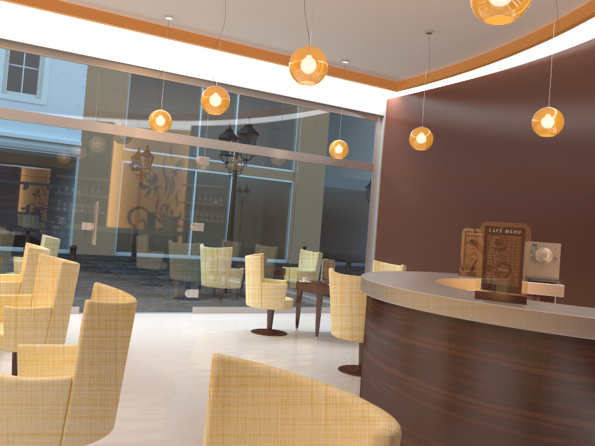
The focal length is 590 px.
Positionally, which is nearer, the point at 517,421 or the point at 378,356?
the point at 517,421

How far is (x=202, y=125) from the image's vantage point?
8.87 meters

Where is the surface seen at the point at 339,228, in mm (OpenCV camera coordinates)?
(716, 85, 10217)

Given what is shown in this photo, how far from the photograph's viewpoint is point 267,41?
27.4 feet

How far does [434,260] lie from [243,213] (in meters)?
3.05

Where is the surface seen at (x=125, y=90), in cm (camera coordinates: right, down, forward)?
(-242, -187, 826)

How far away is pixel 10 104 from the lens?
7511 millimetres

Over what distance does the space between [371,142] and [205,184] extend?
3239mm

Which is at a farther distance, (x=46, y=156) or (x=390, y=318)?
(x=46, y=156)

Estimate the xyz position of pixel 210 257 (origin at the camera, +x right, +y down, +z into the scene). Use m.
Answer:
(-1.33, 0.52, 9.00)

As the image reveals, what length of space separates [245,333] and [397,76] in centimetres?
492

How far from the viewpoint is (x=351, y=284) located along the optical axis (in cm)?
576

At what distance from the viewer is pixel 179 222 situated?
873 centimetres

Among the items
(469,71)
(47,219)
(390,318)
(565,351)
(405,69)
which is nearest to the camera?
(565,351)

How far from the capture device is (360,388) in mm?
4135

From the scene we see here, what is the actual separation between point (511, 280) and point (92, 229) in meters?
6.33

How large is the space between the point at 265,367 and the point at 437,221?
25.9ft

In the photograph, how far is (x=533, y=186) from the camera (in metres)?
7.59

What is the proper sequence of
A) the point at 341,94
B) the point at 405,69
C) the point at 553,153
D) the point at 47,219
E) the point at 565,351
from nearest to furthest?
the point at 565,351, the point at 553,153, the point at 47,219, the point at 405,69, the point at 341,94

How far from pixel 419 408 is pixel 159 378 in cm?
265

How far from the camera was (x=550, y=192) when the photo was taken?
24.0ft

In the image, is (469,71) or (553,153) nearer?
(553,153)

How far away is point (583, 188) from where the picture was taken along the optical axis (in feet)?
22.2
